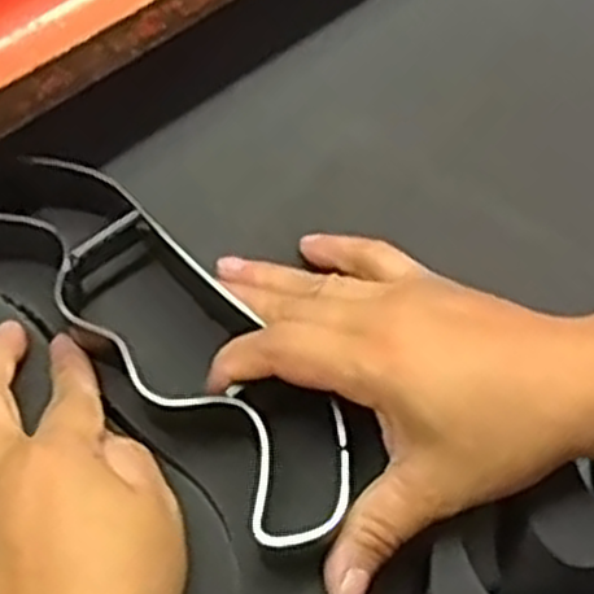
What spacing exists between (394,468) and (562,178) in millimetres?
178

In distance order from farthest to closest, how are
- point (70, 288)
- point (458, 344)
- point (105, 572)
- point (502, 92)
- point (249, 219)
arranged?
point (502, 92) > point (249, 219) > point (70, 288) > point (458, 344) > point (105, 572)

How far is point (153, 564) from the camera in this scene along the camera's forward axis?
32.9cm

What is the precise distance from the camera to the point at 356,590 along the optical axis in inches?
14.05

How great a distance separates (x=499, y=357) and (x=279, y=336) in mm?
78

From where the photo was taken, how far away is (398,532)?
35.7 centimetres

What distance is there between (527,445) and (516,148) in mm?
182

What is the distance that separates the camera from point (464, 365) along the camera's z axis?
34.9cm

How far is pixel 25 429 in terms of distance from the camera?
0.38m

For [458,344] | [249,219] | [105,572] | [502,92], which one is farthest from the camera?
[502,92]

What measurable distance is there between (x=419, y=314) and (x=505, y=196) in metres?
0.12

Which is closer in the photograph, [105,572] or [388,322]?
[105,572]

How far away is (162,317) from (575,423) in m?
0.19

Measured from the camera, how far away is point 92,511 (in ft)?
1.09

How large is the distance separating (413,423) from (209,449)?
90 mm

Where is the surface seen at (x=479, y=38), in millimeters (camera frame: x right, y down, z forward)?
(97, -137, 540)

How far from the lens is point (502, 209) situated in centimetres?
45.2

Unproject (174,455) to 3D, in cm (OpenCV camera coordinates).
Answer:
(-4.8, 6.2, 39.7)

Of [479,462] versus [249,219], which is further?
[249,219]

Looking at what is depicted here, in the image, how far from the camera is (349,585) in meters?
0.36

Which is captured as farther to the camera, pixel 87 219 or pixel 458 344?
pixel 87 219

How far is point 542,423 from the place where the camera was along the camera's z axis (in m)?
0.34

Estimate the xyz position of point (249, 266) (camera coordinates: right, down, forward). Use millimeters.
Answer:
(-19, -12, 422)
